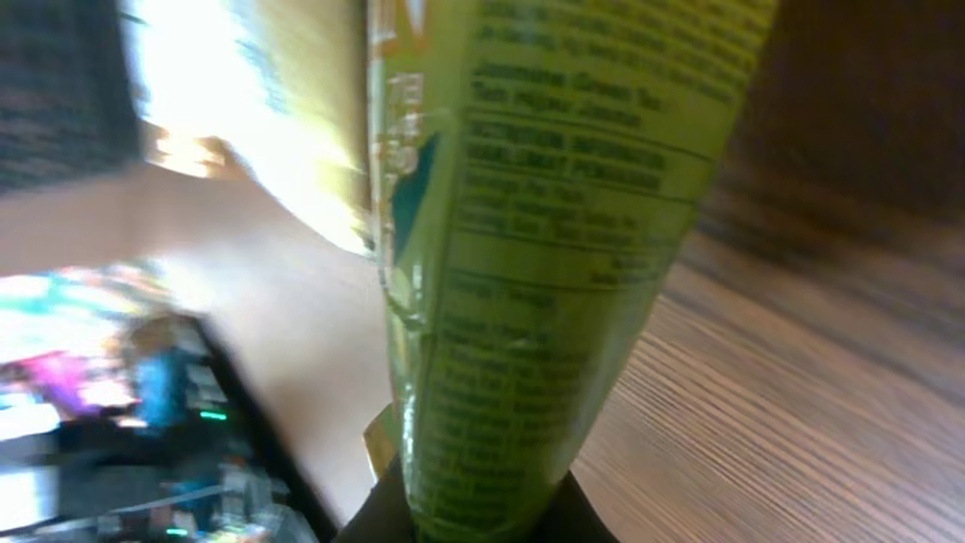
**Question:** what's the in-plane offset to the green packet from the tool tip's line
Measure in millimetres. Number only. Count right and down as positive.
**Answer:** [9, -66]

